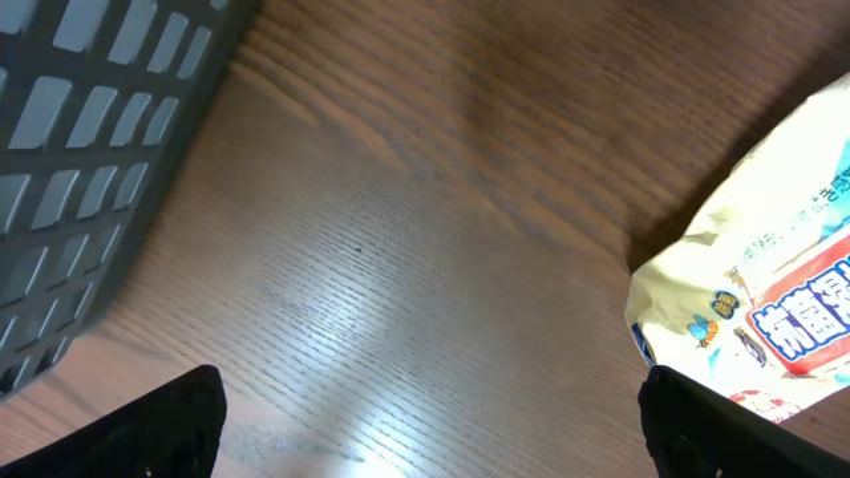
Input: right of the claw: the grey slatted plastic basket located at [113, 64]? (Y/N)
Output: N.
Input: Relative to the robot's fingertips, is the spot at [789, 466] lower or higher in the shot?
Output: Lower.
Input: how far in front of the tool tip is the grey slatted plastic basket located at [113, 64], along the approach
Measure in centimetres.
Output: Roughly 9.5 cm.
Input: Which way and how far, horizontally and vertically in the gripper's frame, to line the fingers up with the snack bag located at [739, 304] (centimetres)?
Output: 15.8 cm right, 5.3 cm down.
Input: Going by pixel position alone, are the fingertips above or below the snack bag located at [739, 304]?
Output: Below.
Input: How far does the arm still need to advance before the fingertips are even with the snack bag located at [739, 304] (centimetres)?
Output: Roughly 11.0 cm.
